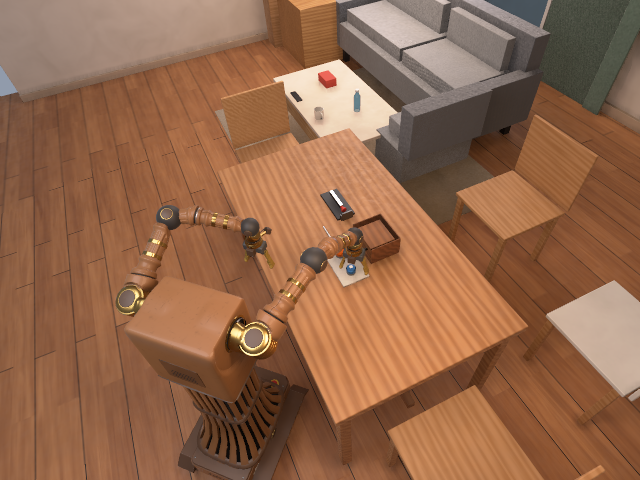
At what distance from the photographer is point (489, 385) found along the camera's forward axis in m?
2.28

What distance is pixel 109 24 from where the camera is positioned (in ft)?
14.63

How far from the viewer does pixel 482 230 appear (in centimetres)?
299.5

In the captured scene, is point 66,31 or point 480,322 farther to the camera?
point 66,31

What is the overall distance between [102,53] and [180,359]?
452.1cm

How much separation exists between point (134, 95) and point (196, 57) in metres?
0.94

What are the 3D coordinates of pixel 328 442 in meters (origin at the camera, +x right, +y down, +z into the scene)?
(0.043, 1.025, 2.142)

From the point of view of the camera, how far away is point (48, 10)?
416.4 cm

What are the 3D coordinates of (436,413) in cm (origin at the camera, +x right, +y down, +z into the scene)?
(48.7, 72.6, 176.9)

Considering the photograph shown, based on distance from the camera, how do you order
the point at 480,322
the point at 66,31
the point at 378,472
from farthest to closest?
the point at 66,31 > the point at 378,472 > the point at 480,322

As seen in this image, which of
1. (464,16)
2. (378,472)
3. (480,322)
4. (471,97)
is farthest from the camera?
(464,16)

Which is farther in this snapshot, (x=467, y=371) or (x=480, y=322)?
(x=467, y=371)

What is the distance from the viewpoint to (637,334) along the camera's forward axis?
6.369 feet

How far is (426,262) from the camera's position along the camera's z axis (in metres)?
1.92

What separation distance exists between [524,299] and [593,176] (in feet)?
4.56

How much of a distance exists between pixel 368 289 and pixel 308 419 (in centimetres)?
86.2

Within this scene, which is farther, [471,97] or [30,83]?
[30,83]

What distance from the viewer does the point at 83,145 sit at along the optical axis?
398.3 centimetres

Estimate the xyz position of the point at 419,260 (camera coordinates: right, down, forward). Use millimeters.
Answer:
(455, 94, 1933)

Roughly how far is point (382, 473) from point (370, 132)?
2.21 metres

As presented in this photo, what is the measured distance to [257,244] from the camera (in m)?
1.63

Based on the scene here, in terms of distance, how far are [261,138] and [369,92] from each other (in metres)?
1.05

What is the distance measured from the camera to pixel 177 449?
2.17 meters
